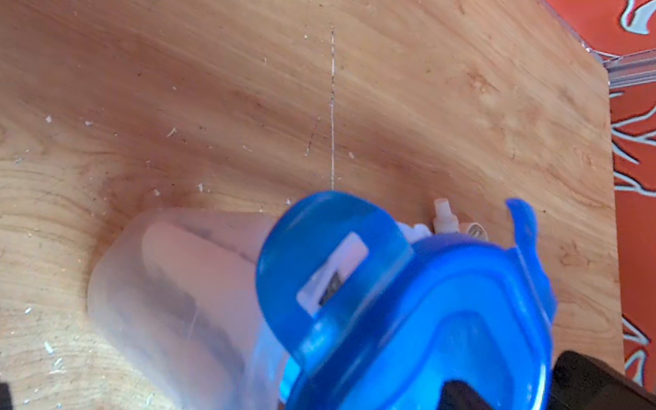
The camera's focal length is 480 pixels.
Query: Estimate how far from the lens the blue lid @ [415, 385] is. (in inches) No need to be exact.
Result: 5 inches
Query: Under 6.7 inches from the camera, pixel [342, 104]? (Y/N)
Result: N
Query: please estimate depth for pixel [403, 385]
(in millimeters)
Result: 125 millimeters
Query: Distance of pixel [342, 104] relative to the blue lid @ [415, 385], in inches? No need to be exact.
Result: 10 inches
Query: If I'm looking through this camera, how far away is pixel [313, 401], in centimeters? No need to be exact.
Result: 11 centimeters
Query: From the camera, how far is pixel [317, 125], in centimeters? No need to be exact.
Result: 33 centimeters
